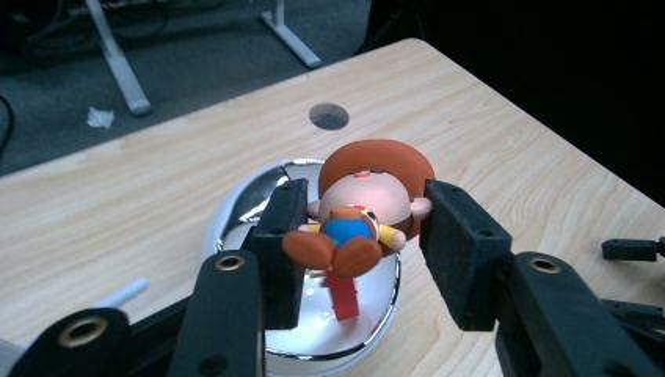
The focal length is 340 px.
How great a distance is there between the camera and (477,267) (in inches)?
3.02

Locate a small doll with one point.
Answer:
(361,212)

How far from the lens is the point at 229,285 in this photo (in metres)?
0.066

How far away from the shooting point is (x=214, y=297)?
0.062 metres

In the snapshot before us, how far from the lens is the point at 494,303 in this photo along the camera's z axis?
0.259 feet

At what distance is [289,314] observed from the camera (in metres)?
0.084

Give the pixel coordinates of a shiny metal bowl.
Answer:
(377, 333)

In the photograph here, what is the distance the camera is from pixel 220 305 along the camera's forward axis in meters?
0.060

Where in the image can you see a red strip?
(341, 292)

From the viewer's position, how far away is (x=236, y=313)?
0.192ft

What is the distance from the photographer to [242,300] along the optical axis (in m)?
0.061
